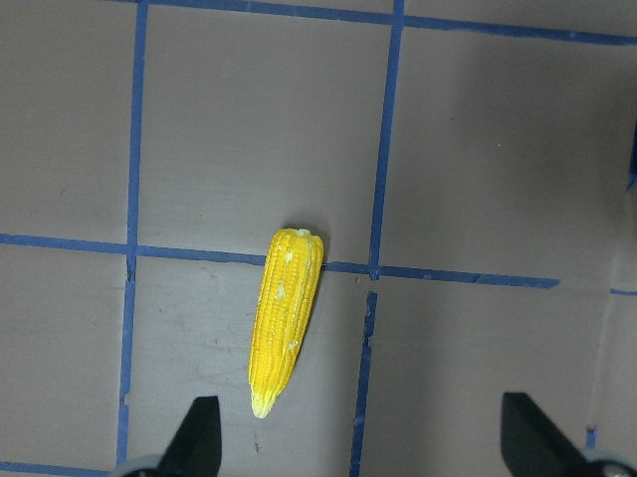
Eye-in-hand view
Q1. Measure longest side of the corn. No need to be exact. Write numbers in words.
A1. eighteen centimetres

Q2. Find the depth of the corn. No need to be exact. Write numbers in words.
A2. forty-one centimetres

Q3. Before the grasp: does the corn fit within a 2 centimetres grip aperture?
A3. no

